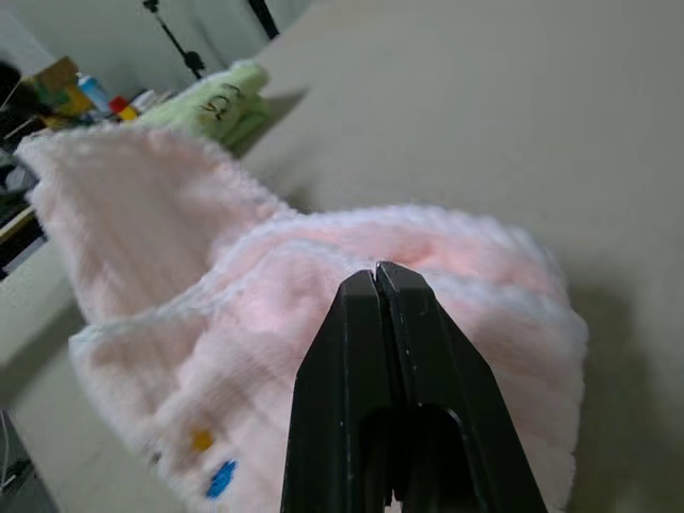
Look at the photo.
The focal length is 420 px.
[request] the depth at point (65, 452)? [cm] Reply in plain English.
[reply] Looking through the camera, point (65, 452) is about 23.4 centimetres away.
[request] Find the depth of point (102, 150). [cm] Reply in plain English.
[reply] Looking through the camera, point (102, 150) is about 22.9 centimetres away.
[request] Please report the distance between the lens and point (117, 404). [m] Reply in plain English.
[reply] Relative to the camera, point (117, 404) sits at a depth of 0.130 metres.
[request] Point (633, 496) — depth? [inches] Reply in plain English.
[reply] The distance from the camera to point (633, 496) is 4.0 inches.
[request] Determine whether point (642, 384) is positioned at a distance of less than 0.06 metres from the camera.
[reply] No.
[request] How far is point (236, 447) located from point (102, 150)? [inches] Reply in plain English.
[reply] Measured in 3D, the distance from point (236, 447) to point (102, 150) is 7.4 inches.
